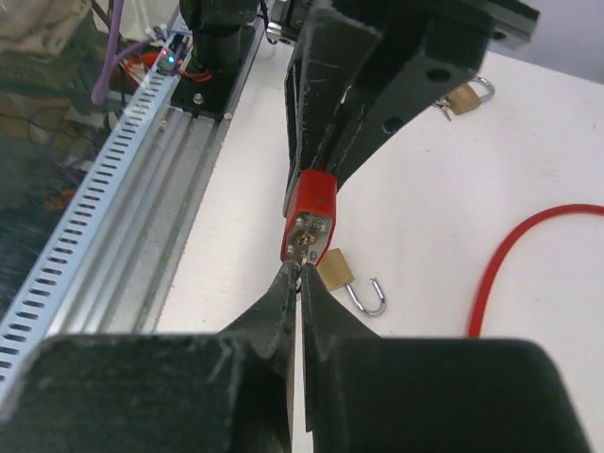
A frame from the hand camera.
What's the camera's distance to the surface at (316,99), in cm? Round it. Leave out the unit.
14
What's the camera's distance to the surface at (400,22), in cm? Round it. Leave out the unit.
12
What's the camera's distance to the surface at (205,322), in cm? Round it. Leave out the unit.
35
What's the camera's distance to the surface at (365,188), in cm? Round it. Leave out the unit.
46
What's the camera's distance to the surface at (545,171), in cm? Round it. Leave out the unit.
54
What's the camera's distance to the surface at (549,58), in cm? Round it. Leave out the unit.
74
